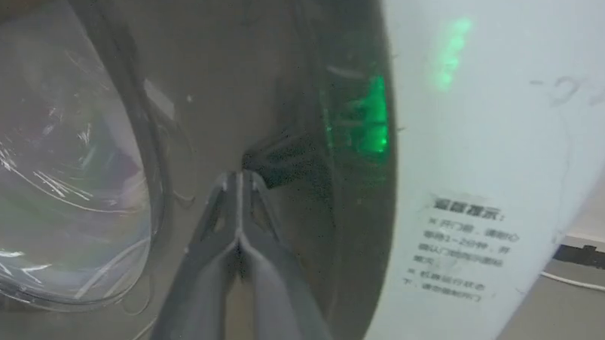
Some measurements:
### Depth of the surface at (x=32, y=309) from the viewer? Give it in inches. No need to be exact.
~10 in

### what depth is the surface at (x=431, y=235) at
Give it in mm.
~145 mm

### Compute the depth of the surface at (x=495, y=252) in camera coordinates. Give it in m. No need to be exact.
~0.14 m

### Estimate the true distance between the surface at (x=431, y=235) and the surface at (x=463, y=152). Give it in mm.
~35 mm

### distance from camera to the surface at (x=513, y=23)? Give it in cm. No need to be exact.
~10 cm

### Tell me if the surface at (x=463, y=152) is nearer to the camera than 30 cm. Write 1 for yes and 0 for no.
1

